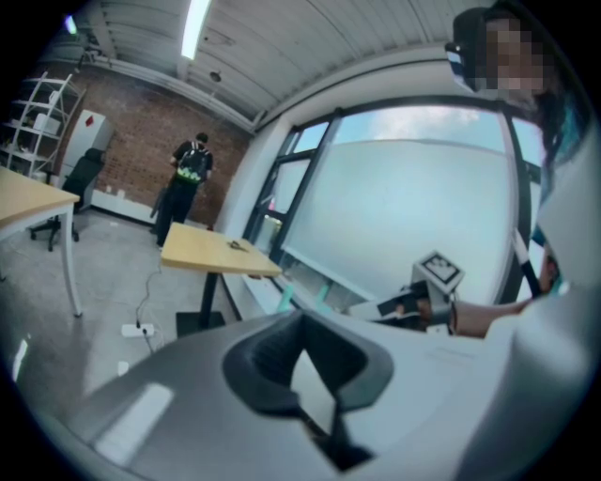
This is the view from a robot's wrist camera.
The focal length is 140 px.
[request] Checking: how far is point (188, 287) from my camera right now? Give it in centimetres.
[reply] 119.5 centimetres
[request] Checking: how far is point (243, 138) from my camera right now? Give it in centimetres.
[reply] 234.6 centimetres
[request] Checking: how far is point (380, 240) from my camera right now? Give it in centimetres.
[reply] 95.0 centimetres
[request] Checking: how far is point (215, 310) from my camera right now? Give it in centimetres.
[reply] 115.8 centimetres
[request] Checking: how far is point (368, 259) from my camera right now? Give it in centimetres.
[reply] 98.6 centimetres
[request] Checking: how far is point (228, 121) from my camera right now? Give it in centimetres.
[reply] 203.6 centimetres
